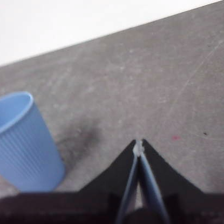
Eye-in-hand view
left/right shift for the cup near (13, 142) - left by 12.5 centimetres
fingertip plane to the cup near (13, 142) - 9.7 centimetres
